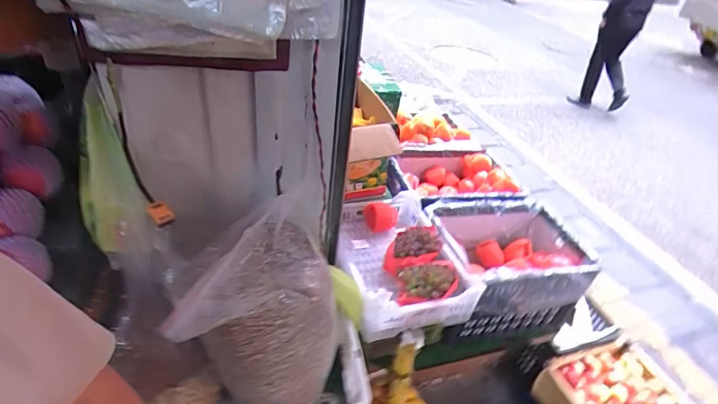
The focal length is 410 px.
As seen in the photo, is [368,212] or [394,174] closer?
[368,212]

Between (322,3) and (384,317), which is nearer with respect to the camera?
(322,3)

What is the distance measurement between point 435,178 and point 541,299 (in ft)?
2.180

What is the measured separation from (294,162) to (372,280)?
48.1 centimetres

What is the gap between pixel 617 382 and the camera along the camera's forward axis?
1.487 metres

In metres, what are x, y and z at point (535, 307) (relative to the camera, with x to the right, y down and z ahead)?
(0.554, 0.331, 1.305)

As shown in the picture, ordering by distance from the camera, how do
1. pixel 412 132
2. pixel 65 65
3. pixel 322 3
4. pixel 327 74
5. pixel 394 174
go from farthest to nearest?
pixel 412 132 → pixel 394 174 → pixel 65 65 → pixel 327 74 → pixel 322 3

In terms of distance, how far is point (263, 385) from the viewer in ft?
2.457

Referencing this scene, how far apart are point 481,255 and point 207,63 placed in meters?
1.155

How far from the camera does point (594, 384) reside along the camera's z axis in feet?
4.853

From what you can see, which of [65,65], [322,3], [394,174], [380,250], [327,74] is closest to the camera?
[322,3]

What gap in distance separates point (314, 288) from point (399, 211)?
2.356 feet

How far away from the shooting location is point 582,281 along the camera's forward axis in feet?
4.239

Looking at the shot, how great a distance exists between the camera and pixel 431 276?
1.080 m

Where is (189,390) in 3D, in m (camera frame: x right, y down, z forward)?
(-0.314, 0.349, 0.770)

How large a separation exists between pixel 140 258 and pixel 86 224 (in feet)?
0.375

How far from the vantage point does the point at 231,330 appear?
26.67 inches

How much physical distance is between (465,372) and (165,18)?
155.5 centimetres

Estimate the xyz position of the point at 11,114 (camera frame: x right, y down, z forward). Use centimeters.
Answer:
(-62.7, -15.7, 74.8)

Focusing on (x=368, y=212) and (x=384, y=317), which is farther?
(x=368, y=212)

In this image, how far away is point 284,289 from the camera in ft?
2.229

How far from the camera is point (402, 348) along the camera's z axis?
3.353ft

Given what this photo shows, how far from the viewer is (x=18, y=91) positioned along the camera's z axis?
86.1 cm
